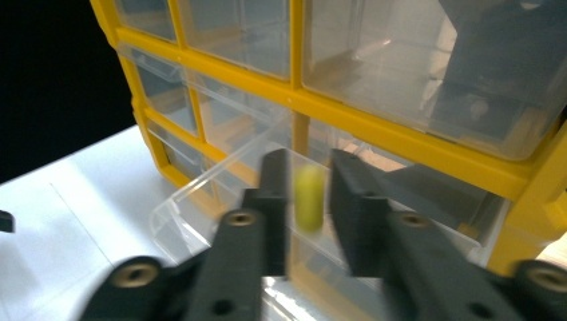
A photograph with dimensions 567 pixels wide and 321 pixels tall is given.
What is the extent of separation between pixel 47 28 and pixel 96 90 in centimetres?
18.0

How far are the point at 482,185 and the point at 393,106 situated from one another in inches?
2.01

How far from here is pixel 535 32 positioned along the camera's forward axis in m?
0.097

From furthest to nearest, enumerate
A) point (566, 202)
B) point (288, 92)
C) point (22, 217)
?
1. point (22, 217)
2. point (288, 92)
3. point (566, 202)

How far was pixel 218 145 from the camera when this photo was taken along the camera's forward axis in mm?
283

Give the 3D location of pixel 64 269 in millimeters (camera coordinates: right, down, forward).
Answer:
(-244, 122, 322)

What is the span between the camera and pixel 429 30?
11.7 centimetres

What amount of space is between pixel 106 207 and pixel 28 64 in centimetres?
53.0

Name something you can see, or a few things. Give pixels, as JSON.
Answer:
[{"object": "yellow plug", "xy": [309, 198]}]

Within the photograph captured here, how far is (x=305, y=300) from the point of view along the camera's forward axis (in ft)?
0.940

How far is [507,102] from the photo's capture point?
110 mm

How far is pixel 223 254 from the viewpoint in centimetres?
5.8

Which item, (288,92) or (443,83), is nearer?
(443,83)

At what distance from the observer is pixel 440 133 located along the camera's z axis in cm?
13.1

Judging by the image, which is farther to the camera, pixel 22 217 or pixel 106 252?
pixel 22 217

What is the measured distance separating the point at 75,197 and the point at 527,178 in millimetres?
489

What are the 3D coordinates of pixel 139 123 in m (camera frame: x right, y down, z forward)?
(-0.189, -0.048, 0.382)

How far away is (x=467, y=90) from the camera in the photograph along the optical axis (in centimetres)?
11.7
